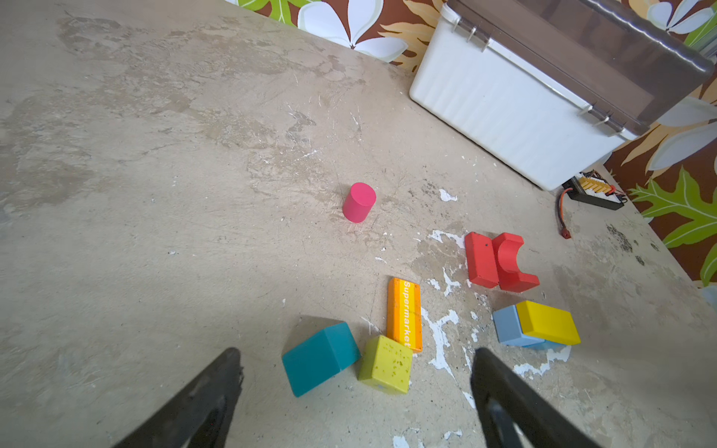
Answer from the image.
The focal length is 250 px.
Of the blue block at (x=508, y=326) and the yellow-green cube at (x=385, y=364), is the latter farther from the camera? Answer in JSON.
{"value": false}
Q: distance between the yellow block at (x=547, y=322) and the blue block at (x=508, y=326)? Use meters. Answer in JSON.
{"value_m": 0.03}
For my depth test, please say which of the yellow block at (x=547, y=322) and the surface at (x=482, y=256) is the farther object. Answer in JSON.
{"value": "surface at (x=482, y=256)"}
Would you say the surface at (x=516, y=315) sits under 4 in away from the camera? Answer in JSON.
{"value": false}
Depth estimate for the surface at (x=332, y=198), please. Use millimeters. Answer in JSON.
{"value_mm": 288}
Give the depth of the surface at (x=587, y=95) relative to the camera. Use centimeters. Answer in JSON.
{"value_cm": 35}
